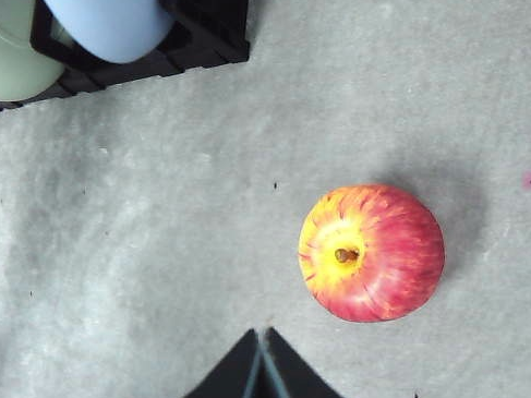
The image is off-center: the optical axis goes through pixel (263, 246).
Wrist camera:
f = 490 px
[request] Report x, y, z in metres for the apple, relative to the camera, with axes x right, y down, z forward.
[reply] 0.052, 0.004, 0.235
